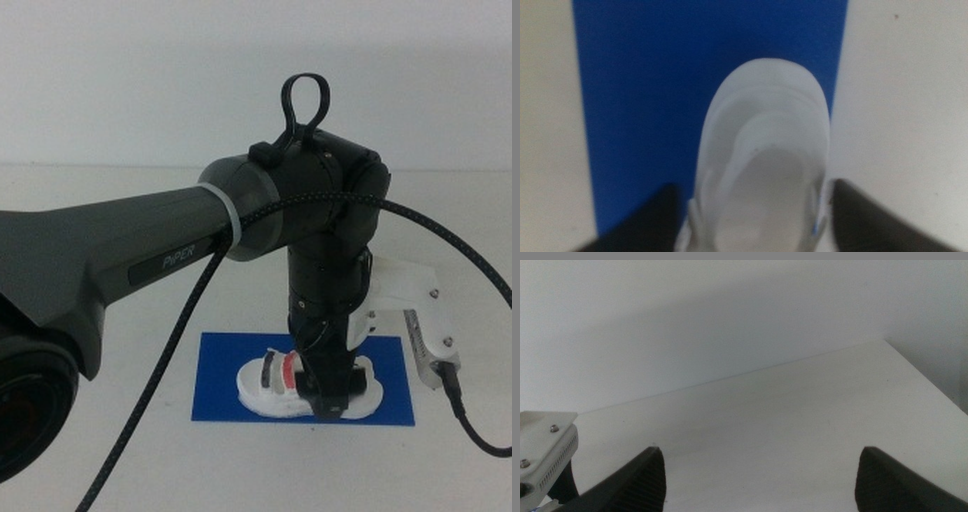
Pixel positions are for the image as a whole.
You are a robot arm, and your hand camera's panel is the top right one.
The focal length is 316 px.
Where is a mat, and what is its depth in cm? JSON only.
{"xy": [646, 91], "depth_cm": 11.3}
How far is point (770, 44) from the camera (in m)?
0.107
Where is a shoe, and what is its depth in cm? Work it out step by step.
Position in the image: (764, 133)
Opposite edges: (698, 153), (826, 159)
Size in pixels = sqrt((826 - 698)**2 + (159 - 153)**2) = 128 px
Actual size ~ 4.9 cm
Depth = focal length * actual size / size in pixels = 316 * 4.9 / 128 = 12.1 cm
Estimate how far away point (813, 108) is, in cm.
11.5
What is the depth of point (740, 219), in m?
0.118
